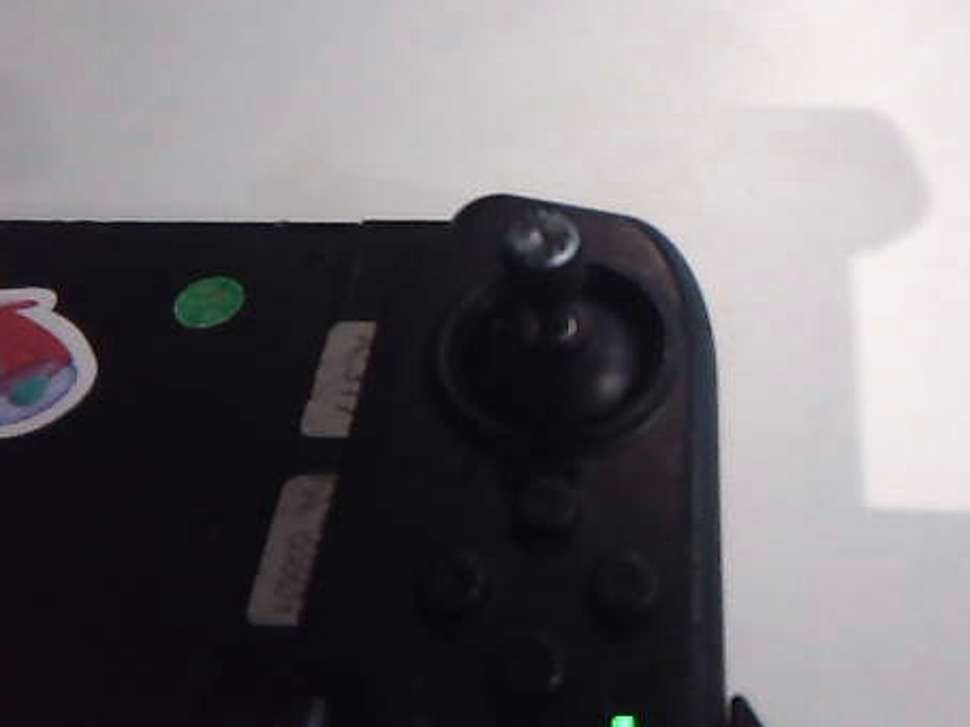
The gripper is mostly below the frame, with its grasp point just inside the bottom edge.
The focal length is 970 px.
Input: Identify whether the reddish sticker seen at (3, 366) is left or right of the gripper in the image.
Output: Left for the reddish sticker seen at (3, 366).
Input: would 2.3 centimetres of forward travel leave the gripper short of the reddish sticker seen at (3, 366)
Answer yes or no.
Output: Yes.
